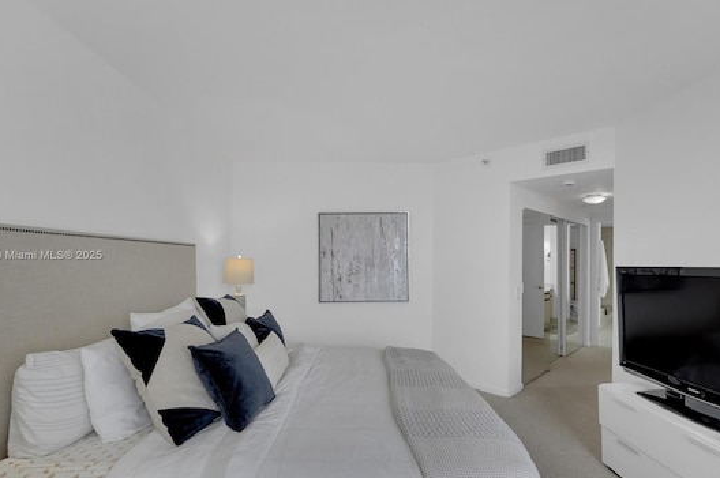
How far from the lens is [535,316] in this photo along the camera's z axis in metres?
5.13

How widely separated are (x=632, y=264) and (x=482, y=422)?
1975 mm

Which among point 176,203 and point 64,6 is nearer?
point 64,6

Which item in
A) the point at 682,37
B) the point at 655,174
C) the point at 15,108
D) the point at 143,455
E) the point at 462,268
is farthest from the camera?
the point at 462,268

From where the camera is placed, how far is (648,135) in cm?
251

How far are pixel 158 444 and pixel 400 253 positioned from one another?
295cm

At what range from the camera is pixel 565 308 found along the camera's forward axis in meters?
4.62

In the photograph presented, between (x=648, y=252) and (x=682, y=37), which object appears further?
(x=648, y=252)

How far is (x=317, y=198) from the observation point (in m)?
3.93

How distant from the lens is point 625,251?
2.62m

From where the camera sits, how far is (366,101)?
2467 mm

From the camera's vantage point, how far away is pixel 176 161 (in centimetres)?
272

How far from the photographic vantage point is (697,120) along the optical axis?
2.17 meters

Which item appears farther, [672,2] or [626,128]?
[626,128]

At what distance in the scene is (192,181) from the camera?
9.73 ft

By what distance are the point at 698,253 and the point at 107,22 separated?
3.56 m

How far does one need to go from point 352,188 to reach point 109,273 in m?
2.54

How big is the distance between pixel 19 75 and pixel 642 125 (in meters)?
3.72

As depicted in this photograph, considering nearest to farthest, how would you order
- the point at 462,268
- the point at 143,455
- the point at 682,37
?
the point at 143,455 < the point at 682,37 < the point at 462,268

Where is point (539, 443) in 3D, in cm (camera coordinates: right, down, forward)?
(136, 155, 247)

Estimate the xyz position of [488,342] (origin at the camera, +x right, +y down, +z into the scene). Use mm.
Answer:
(1366, 1107, 3528)

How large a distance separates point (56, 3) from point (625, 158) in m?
3.64

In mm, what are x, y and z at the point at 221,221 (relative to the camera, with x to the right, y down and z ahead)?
(-1427, -170, 3544)
